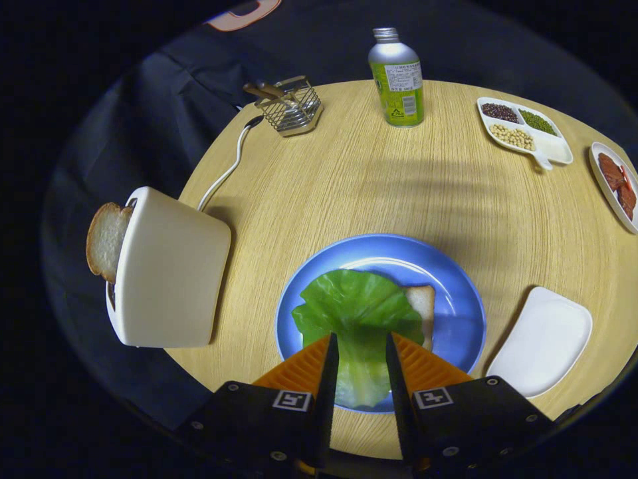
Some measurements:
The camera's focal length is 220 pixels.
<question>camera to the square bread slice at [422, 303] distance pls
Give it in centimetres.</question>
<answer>17.4 cm</answer>
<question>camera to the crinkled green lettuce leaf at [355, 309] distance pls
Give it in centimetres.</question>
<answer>17.9 cm</answer>
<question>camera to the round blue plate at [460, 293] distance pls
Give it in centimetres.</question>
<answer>16.1 cm</answer>
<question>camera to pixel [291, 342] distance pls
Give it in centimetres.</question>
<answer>21.7 cm</answer>
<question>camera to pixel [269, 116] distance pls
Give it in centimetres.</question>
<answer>31.1 cm</answer>
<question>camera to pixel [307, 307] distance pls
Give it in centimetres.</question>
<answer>19.8 cm</answer>
